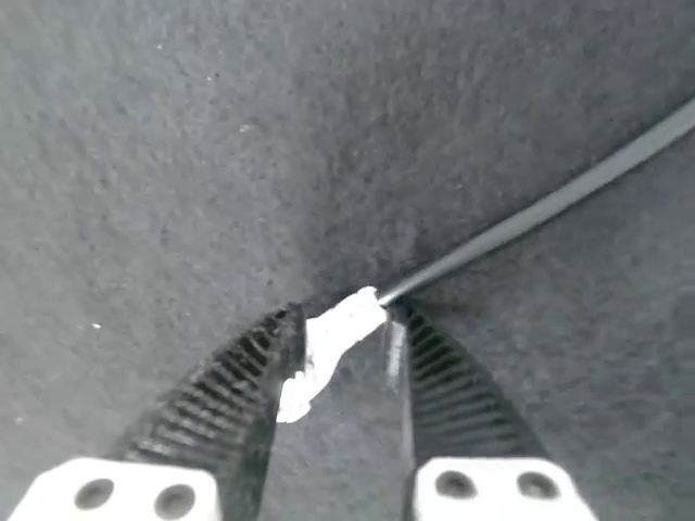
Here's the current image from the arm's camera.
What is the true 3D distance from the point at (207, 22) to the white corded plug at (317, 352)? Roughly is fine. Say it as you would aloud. Eight centimetres.
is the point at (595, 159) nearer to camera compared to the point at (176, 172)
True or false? True.
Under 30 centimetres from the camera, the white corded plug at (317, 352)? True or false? True.
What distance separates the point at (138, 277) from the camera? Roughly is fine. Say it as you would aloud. Fourteen centimetres.
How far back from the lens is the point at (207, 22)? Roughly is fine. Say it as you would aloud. Eleven centimetres.
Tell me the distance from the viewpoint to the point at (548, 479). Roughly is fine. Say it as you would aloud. Eight centimetres.
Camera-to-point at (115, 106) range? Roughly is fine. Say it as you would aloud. Twelve centimetres.
